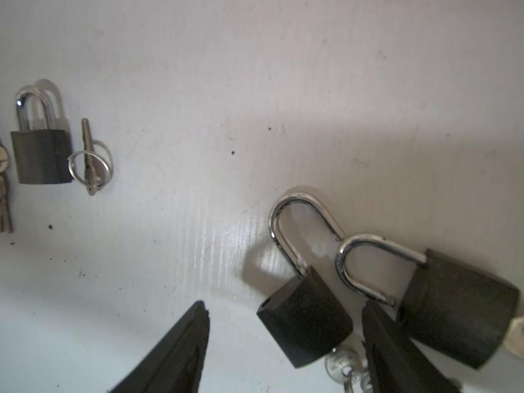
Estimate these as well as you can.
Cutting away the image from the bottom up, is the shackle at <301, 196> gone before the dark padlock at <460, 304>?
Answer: no
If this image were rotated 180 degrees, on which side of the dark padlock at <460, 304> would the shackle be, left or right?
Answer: right
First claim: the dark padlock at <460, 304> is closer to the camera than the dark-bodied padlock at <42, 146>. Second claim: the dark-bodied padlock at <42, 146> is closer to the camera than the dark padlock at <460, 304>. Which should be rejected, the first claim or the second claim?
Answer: the second claim
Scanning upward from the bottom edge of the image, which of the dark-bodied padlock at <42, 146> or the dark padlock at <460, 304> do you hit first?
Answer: the dark padlock
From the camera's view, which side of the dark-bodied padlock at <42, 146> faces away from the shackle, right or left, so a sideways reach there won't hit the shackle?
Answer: left
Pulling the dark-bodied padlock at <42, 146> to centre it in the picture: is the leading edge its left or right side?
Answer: right
